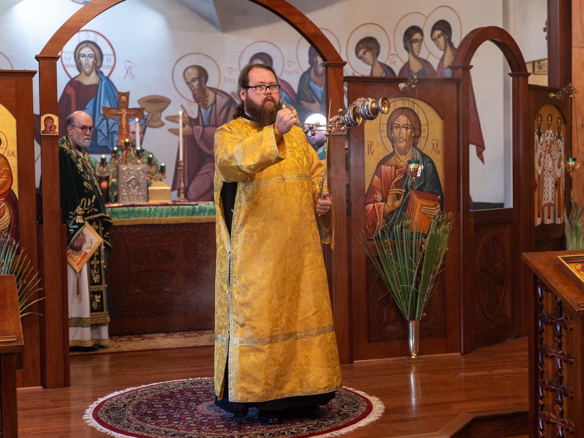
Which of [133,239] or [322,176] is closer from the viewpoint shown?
[322,176]

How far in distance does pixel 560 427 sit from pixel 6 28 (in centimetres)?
766

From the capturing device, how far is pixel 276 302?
142 inches

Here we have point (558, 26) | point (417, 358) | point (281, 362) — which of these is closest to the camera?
point (281, 362)

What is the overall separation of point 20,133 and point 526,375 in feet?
11.9

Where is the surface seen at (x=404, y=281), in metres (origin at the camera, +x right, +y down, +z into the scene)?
(0.81, 0.45, 5.05)

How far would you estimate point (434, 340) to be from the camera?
17.2ft

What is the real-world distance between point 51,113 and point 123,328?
7.90 feet

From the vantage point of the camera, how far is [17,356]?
4395mm

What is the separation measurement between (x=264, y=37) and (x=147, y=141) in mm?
2122

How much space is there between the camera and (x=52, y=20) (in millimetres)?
8463

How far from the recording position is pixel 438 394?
4.19 m

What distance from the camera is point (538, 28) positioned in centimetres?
858

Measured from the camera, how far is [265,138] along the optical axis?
10.6 ft

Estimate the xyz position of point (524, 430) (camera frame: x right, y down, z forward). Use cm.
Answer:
(127, 115, 383)

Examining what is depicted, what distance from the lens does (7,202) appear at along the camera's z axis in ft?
14.4

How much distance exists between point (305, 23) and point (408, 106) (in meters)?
0.98

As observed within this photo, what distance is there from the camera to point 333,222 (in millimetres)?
3830

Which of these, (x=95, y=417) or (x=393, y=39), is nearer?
(x=95, y=417)

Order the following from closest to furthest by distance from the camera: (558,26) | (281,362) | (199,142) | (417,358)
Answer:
1. (281,362)
2. (417,358)
3. (558,26)
4. (199,142)

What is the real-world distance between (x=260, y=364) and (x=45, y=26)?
6454 mm

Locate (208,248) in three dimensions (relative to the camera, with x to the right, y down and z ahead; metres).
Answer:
(-0.77, 0.27, 6.39)

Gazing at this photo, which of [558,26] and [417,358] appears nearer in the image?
[417,358]
